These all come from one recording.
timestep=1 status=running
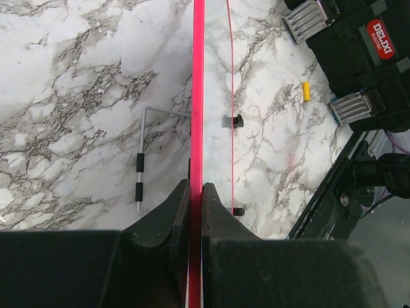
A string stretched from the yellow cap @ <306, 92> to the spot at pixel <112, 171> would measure 17.3 in.
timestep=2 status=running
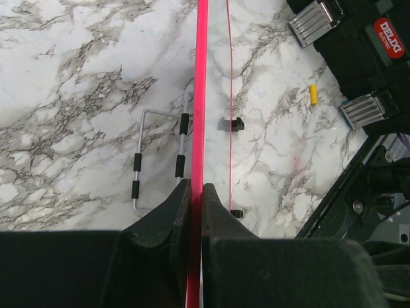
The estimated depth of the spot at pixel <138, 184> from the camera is 14.8 in.
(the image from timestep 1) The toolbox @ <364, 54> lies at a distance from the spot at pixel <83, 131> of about 21.0 in.
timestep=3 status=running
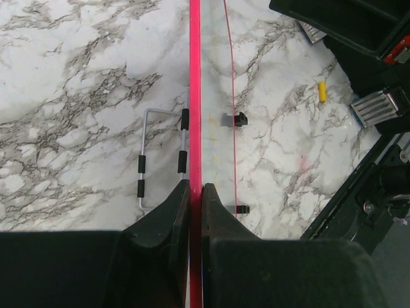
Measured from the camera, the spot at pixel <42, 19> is 14.5 in away.
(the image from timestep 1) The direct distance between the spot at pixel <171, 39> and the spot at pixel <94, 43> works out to 4.8 in.
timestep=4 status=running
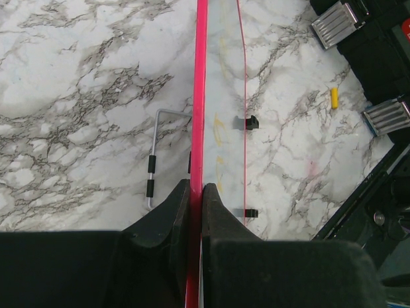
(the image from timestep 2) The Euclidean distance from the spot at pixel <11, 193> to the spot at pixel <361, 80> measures 25.6 in.
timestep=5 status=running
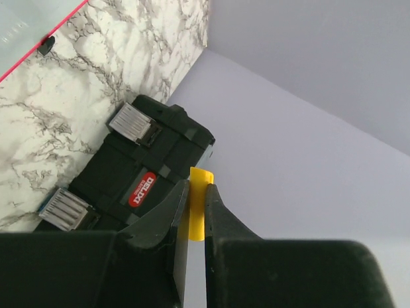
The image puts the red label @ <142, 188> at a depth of 21.4 in.
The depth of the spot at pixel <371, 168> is 31.7 in.
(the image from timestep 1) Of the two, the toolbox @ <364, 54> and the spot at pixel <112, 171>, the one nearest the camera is the spot at pixel <112, 171>.
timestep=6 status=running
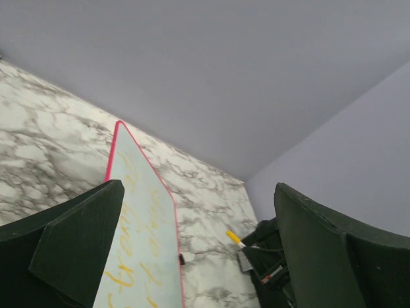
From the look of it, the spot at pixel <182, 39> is 27.5 in from the camera.
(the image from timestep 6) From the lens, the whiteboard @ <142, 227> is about 18.2 in away.
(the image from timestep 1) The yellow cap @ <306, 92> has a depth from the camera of 22.3 in.
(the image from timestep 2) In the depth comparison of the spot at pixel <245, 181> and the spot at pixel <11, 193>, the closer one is the spot at pixel <11, 193>.
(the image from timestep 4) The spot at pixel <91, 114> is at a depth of 14.6 in.
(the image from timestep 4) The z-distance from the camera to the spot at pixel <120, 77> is 15.5 in.
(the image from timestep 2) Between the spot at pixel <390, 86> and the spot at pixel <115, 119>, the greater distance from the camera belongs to the spot at pixel <390, 86>.
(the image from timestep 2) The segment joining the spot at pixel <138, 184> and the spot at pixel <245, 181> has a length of 7.4 in.
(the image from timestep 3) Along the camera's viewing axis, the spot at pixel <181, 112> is 16.4 in out.
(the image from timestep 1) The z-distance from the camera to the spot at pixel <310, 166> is 21.9 in.
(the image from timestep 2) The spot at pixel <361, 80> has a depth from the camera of 21.6 in.
